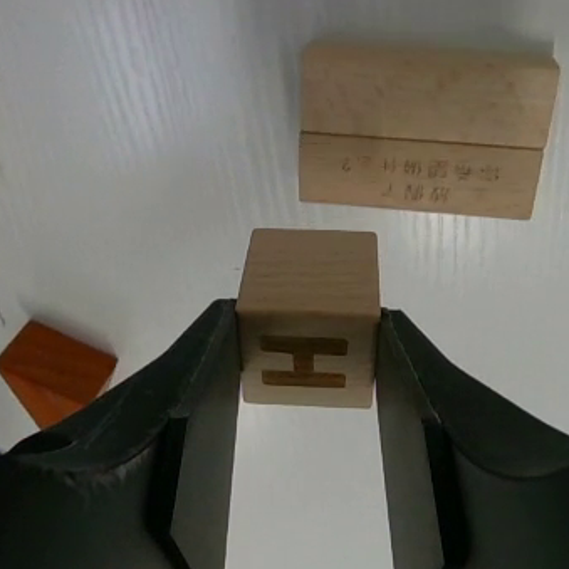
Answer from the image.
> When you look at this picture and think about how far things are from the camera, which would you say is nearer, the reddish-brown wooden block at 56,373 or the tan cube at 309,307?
The tan cube is nearer the lens.
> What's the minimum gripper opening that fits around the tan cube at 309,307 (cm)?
Around 2.9 centimeters, I'd say.
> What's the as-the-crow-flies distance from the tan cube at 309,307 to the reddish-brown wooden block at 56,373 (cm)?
Close to 17.0 centimeters.
